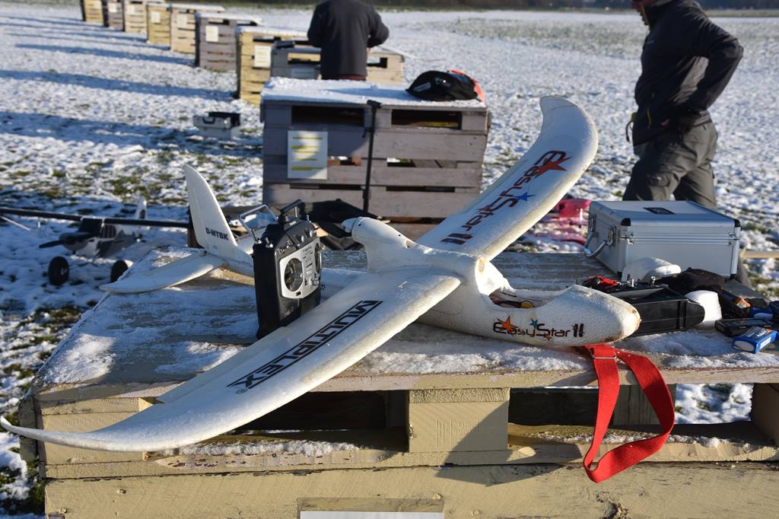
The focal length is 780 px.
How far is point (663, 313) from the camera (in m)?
2.787
